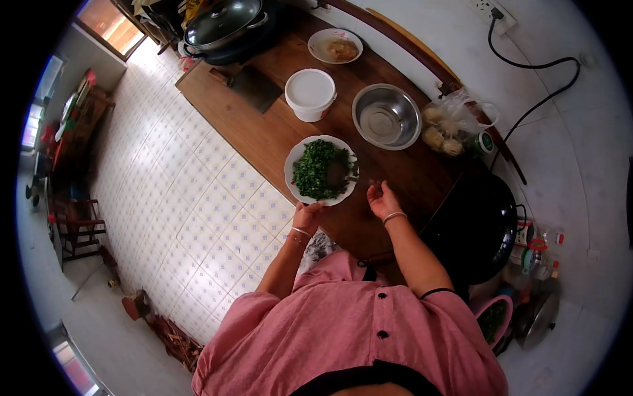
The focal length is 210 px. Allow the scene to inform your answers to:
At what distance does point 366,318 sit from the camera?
9.16 inches

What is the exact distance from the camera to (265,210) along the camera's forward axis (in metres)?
1.38

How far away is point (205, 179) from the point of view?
139.9cm

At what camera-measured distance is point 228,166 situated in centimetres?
137.4

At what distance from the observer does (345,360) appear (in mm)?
161

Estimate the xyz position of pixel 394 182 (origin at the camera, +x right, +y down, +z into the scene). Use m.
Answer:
(0.236, -0.049, 0.591)

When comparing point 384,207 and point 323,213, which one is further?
point 323,213

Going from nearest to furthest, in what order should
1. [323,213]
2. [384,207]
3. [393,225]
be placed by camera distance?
[393,225]
[384,207]
[323,213]

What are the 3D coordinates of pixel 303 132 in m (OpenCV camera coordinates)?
(-0.040, -0.199, 0.604)

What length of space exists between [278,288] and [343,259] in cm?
17.8

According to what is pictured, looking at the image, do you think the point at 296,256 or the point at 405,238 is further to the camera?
the point at 296,256

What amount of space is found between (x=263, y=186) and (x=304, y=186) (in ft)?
2.95

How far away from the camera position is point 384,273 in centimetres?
56.6

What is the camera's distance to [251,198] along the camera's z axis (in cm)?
137.4

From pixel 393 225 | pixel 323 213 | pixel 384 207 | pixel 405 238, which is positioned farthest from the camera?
pixel 323 213

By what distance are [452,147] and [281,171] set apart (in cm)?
54.7

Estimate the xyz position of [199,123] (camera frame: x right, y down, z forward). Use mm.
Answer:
(-951, -600, 1389)

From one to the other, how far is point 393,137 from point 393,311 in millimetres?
501

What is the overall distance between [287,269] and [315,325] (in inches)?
9.26

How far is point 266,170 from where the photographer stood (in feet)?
2.00

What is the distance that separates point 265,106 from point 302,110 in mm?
188

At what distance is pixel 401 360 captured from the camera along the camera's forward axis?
14.9 cm

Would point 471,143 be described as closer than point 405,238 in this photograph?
No
